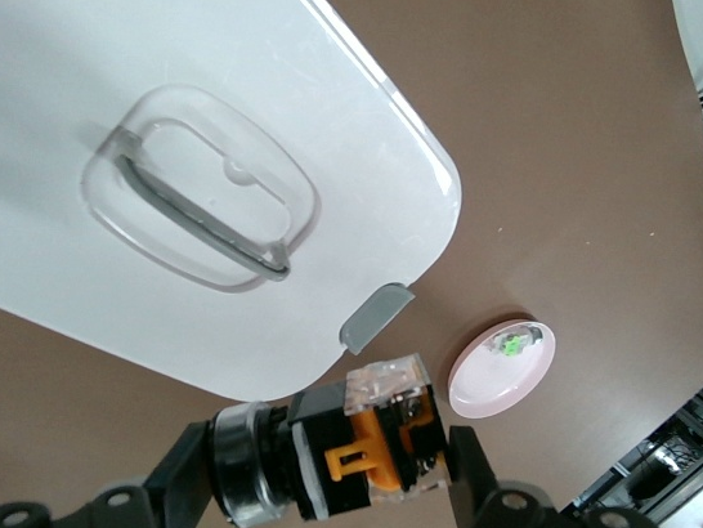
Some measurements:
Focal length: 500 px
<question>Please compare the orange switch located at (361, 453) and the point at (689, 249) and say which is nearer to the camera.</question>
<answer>the orange switch located at (361, 453)</answer>
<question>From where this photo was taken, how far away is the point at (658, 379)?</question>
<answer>97.4 cm</answer>
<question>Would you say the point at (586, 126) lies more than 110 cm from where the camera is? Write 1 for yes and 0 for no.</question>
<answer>0</answer>
